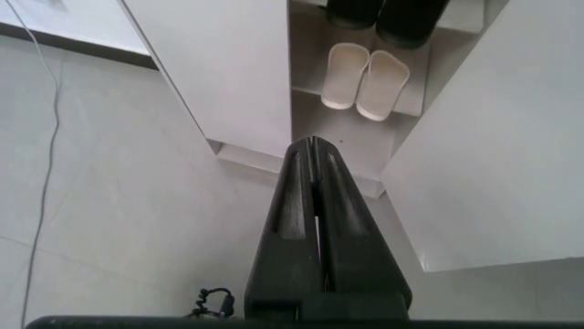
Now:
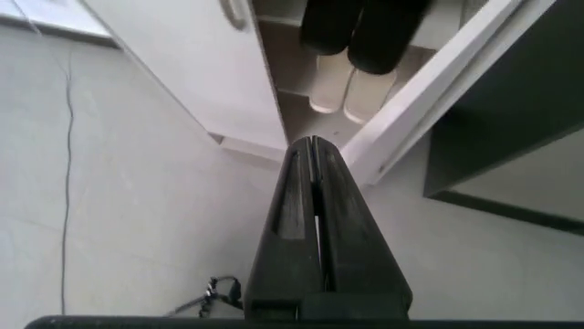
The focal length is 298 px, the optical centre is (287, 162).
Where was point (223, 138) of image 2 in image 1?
[221, 146]
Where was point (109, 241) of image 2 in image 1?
[86, 258]
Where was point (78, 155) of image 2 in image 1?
[60, 165]
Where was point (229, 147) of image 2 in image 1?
[226, 158]
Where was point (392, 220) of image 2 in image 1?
[395, 236]
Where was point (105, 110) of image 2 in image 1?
[95, 119]
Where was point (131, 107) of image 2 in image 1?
[124, 117]
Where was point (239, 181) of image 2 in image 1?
[234, 193]
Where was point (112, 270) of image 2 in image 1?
[85, 292]
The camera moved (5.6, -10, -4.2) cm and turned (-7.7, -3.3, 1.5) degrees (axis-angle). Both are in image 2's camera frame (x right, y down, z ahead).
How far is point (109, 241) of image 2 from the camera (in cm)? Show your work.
In image 1: (86, 258)
Lens distortion: small
Corrected for the turn = (86, 258) rotated by (7.7, 3.3, -1.5) degrees = (118, 217)
Shift in y = 217 − 241 = -24 px
Pixels from centre = 217 − 162 = 55 px
Depth = (focal length × move down − pixels from centre × move ahead) ÷ shift = (298 × (-10) − 55 × (-4.2)) ÷ (-24) = (-2980 − (-231)) ÷ (-24) = -2749 ÷ (-24) = 114.5 cm
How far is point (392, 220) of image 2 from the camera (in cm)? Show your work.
In image 1: (395, 236)
Lens distortion: small
Corrected for the turn = (395, 236) rotated by (7.7, 3.3, -1.5) degrees = (413, 193)
Shift in y = 193 − 220 = -27 px
Pixels from centre = 193 − 162 = 31 px
Depth = (focal length × move down − pixels from centre × move ahead) ÷ shift = (298 × (-10) − 31 × (-4.2)) ÷ (-27) = (-2980 − (-130.2)) ÷ (-27) = -2849.8 ÷ (-27) = 105.5 cm
